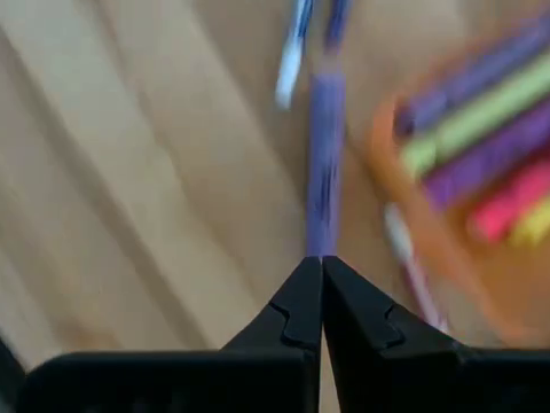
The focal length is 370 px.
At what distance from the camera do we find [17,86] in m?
0.20

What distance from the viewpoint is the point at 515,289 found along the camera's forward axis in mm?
230

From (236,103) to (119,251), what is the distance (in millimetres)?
106

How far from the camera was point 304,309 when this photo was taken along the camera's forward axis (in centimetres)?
7.1

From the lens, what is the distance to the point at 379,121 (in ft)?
0.69

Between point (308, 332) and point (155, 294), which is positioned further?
point (155, 294)

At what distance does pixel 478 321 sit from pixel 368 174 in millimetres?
121

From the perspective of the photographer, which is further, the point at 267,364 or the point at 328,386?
the point at 328,386

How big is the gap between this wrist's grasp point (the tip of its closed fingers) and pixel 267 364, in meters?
0.08

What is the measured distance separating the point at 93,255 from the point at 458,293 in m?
0.22

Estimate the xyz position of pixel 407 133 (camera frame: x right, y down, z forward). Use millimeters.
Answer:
(77, -42, 212)

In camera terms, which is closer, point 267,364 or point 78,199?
point 267,364

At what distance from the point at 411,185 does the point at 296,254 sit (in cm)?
7.8

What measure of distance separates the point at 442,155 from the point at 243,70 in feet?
0.41

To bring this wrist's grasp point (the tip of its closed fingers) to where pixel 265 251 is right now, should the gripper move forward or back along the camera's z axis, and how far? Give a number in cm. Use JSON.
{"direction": "forward", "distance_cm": 10.9}

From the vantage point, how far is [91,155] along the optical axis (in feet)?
0.67

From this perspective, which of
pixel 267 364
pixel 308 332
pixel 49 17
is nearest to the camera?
pixel 267 364

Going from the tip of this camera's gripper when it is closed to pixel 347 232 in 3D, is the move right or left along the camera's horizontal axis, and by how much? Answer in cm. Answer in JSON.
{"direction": "right", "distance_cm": 2.9}

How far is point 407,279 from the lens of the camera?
226 millimetres

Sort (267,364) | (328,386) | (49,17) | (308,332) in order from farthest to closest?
1. (328,386)
2. (49,17)
3. (308,332)
4. (267,364)

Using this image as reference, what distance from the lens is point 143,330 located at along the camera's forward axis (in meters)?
0.22

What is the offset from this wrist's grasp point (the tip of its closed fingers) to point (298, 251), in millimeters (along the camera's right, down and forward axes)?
(-1, 8, 110)

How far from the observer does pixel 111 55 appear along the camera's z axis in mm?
200

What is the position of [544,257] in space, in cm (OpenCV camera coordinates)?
(17.3, 3.3, 22.8)

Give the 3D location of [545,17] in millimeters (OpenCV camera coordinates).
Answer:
(159, -111, 208)

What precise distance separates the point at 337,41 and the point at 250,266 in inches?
5.40

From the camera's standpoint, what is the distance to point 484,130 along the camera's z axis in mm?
211
